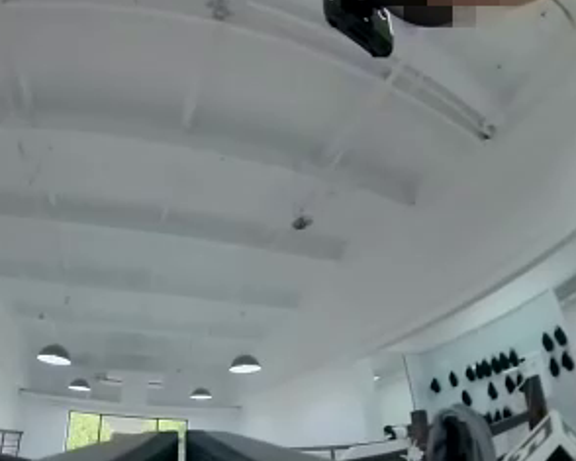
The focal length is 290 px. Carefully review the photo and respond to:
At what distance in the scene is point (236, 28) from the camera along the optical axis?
1.888 m

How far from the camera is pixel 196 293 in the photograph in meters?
4.807

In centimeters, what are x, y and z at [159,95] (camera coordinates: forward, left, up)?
(228.5, 100.2, 119.2)

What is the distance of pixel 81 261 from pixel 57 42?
10.647ft

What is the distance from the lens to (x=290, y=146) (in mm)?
3057

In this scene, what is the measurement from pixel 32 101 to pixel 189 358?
6155mm

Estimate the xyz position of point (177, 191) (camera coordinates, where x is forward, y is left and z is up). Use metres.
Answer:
(3.209, 1.220, 0.476)

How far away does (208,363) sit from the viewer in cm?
677.8

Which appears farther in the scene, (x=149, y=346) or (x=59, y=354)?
(x=149, y=346)

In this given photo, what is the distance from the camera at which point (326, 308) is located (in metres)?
5.204

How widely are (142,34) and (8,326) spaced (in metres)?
5.841

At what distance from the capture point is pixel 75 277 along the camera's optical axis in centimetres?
382.1

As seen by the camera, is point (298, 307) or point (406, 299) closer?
point (406, 299)

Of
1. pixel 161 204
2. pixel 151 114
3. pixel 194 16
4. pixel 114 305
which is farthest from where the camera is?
pixel 114 305

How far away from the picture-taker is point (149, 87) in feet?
7.241

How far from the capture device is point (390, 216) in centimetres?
427.1

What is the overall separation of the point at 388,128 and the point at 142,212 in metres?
2.890

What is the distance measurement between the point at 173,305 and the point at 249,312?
4.945 ft

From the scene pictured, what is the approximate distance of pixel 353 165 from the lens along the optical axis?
340.0cm

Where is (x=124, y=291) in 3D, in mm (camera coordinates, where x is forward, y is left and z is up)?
(4266, 2652, -975)

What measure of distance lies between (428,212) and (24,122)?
15.006ft

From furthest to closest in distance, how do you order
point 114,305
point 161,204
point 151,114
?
point 114,305, point 161,204, point 151,114

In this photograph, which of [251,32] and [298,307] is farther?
[298,307]
